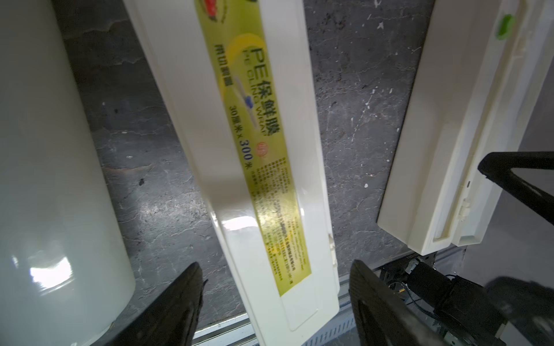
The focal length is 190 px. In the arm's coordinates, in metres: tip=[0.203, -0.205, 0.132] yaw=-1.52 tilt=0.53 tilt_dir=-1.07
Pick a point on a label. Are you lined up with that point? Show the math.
Label: at (229, 18)
Spot straight below the gripper: (253, 240)
Offset right in the picture ≈ -0.008 m
Offset up in the picture ≈ 0.111 m
Picture right, in the arm's axes = (cos(yaw), sin(yaw)) = (cos(-1.52), sin(-1.52)) = (0.051, -0.999)
Picture up, in the arm's axes = (-sin(yaw), cos(yaw)) = (0.999, 0.051)
Move = offset right · picture right + offset up · picture up = -0.008 · (0.051, -0.999) + 0.111 · (0.999, 0.051) = (0.110, 0.014) m
New position = tip + move = (0.203, -0.205) + (0.110, 0.014) = (0.313, -0.191) m
Distance to move = √(0.110² + 0.014²) = 0.111 m
Lined up (within 0.02 m)? 0.111 ≥ 0.02, so no
